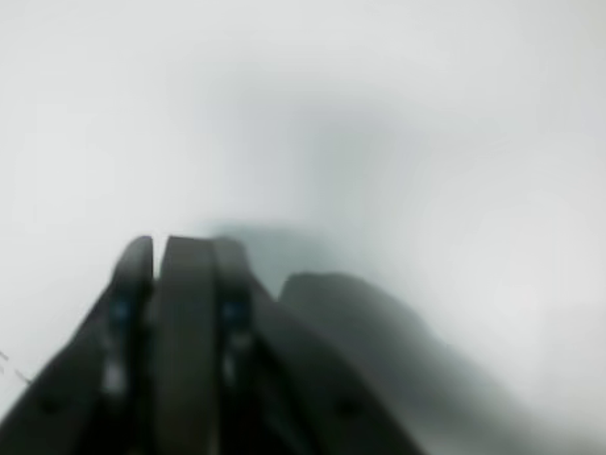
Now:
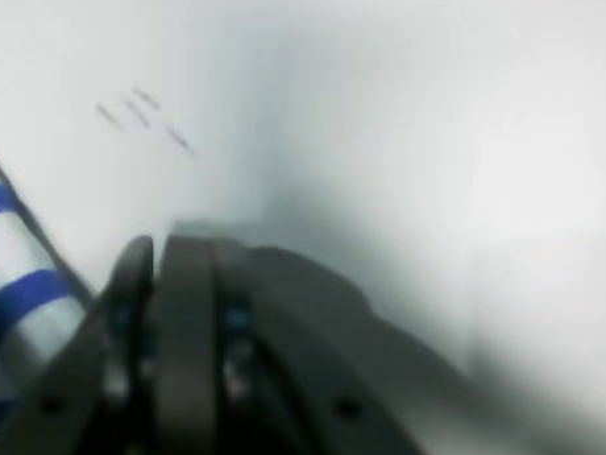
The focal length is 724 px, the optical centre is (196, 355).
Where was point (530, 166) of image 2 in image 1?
hidden
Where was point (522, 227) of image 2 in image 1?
hidden
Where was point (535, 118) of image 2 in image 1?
hidden
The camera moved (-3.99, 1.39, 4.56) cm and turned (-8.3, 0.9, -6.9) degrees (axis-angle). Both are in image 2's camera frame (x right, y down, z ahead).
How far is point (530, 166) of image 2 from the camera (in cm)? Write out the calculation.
Match in image 1: hidden, so can't triangulate
Estimated depth ≈ 11.9 cm
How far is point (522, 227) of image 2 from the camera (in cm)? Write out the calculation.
Match in image 1: hidden, so can't triangulate
Estimated depth ≈ 12.2 cm
